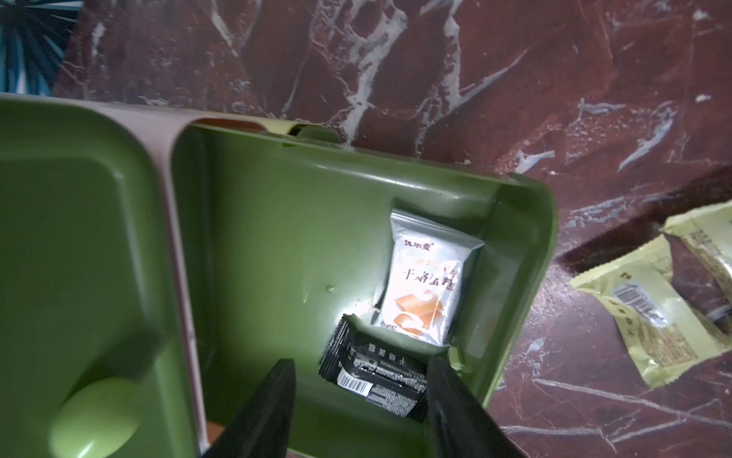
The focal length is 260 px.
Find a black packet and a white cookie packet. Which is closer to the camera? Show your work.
Black packet: pixel (370, 368), depth ≈ 18.4 cm
White cookie packet: pixel (433, 249), depth ≈ 15.1 cm
Depths: 15.1 < 18.4
Closer: white cookie packet
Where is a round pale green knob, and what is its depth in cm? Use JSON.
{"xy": [97, 420], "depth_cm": 8.6}
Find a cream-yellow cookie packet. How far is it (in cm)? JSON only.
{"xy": [641, 318], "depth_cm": 16.4}
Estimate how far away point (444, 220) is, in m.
0.158
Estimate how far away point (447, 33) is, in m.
0.183
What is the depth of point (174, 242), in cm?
11.5
